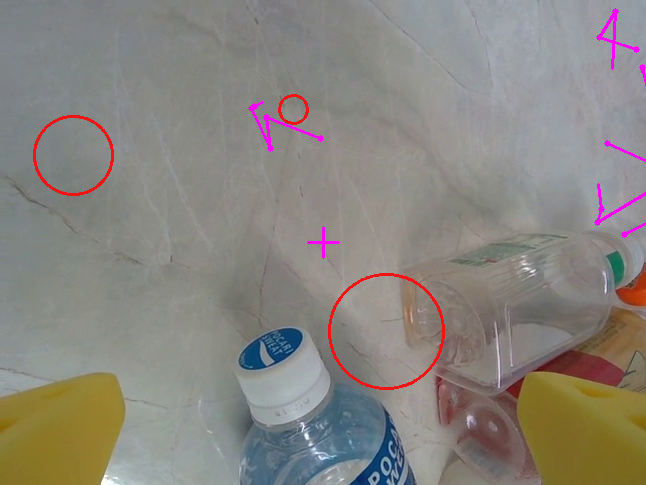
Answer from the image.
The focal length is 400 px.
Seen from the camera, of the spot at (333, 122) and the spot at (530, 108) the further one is the spot at (530, 108).
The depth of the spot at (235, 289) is 16.6 centimetres.
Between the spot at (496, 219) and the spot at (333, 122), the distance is 12.9 centimetres.
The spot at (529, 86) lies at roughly 24.9 centimetres from the camera.
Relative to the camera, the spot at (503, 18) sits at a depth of 23.1 centimetres.
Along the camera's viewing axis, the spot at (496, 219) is 24.6 centimetres out.
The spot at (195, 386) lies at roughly 16.1 centimetres from the camera.
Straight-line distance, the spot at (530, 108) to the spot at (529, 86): 1.4 centimetres.
